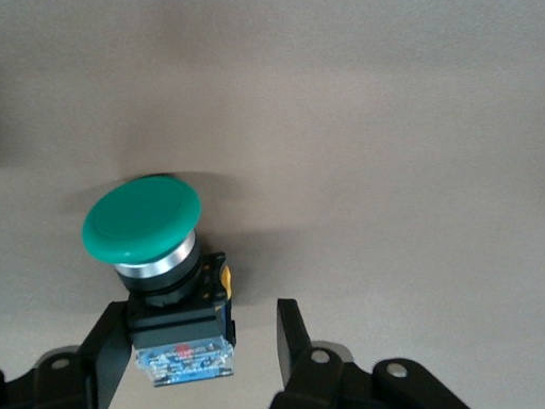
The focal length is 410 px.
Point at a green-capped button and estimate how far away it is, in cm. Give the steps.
Location: (141, 221)
Opposite edges: (86, 249), (196, 193)
Size in pixels = √((196 − 86)² + (249 − 193)²) = 123 px
Physical size ≈ 3.8 cm
Depth = focal length × physical size / size in pixels = 410 × 3.8 / 123 = 12.7 cm
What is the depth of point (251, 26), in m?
0.125
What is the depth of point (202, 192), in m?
0.153
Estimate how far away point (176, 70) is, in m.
0.130
